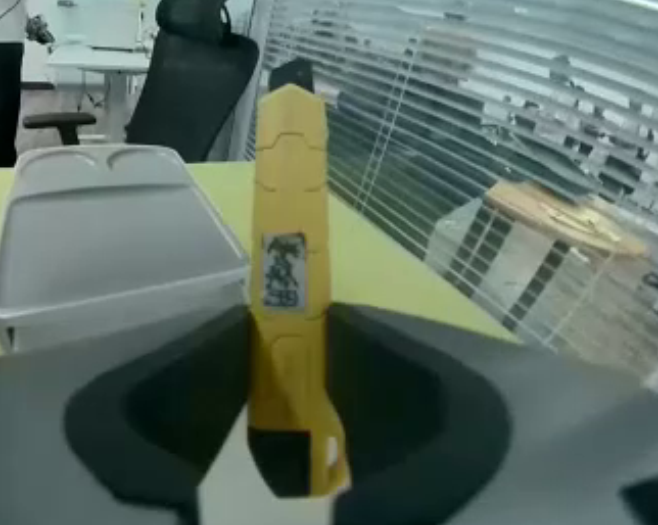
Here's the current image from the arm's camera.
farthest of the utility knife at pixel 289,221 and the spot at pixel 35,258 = spot at pixel 35,258
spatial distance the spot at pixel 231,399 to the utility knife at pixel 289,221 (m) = 0.065
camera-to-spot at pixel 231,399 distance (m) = 0.103
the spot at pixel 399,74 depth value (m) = 0.428
